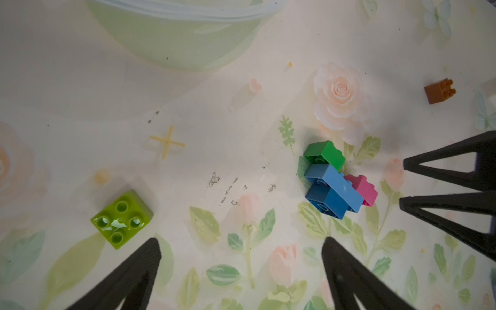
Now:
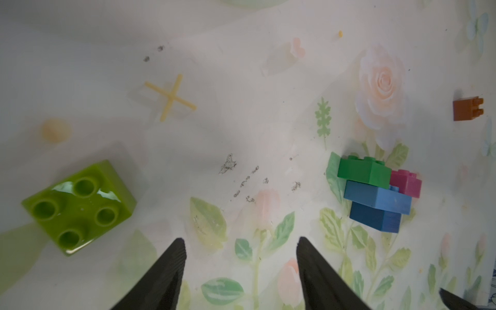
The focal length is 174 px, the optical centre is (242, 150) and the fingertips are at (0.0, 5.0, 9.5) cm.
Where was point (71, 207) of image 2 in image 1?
[115, 220]
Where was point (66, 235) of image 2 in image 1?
[114, 236]
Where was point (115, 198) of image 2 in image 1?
[139, 211]
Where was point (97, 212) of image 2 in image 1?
[130, 220]
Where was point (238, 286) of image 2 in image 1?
[235, 271]
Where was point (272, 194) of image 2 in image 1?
[252, 197]
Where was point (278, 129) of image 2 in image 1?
[249, 147]
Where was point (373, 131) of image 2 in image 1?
[337, 132]
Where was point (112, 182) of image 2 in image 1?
[136, 202]
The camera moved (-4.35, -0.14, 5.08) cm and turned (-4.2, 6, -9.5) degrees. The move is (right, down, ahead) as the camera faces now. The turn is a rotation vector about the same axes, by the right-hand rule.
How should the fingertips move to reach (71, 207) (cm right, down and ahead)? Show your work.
Same point in image 1: (115, 220)
Lens distortion: small, but non-square pixels can throw off triangulation
Depth ≈ 8.3 cm
Right of the camera = (x - centre x) · depth / focal length = (71 - 242) · 8.3 / 174 = -8.2 cm
Down from the camera = (y - centre y) · depth / focal length = (207 - 150) · 8.3 / 174 = 2.7 cm
From the fingertips = (right, down, depth) - fingertips = (-8.2, 2.7, 8.3) - (0.0, 5.0, 9.5) = (-8.2, -2.3, -1.2) cm
Would the fingertips close on that exact spot? no
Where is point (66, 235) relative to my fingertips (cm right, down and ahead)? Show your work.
Same point in image 1: (114, 236)
Lens distortion: small, but non-square pixels can throw off triangulation
Depth ≈ 8.2 cm
Right of the camera ≈ -8.4 cm
Down from the camera ≈ 3.8 cm
From the fingertips = (right, down, depth) - fingertips = (-8.4, 3.8, 8.2) - (0.0, 5.0, 9.5) = (-8.4, -1.2, -1.3) cm
Would the fingertips close on that exact spot? no
